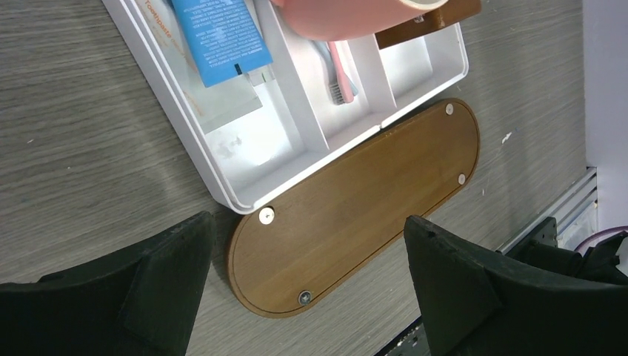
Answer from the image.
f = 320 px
The left-right offset of the pink mug with respect to the end effector is 0.4 in right.
With respect to the fingers, the blue toothpaste tube is located on the left.
The straight-line distance between the gripper tips and the pink toothbrush is 5.8 in.
Moving straight along its axis, the tool tip reaches the level of the blue toothpaste tube after 3.7 in.
Moving straight along its axis, the tool tip reaches the level of the pink mug after 4.7 in.
